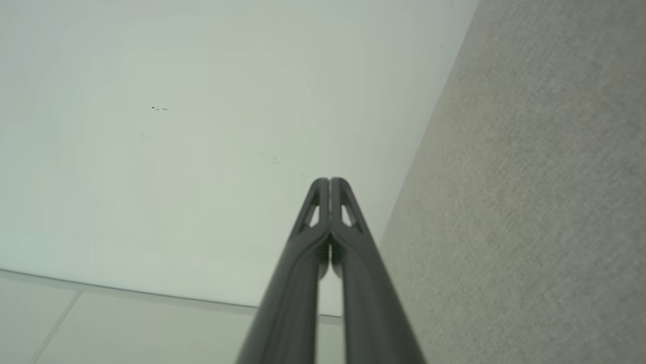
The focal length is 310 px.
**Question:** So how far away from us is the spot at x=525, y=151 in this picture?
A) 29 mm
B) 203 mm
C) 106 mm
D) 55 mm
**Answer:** B

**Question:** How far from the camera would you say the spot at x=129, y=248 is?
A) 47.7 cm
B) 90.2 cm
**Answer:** B

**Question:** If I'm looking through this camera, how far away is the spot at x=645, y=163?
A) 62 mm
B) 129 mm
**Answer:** B

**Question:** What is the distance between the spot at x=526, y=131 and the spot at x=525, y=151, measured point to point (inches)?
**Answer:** 0.6 in

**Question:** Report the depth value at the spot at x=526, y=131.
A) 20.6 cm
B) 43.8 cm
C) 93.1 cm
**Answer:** A

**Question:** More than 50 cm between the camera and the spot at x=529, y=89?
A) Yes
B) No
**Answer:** B

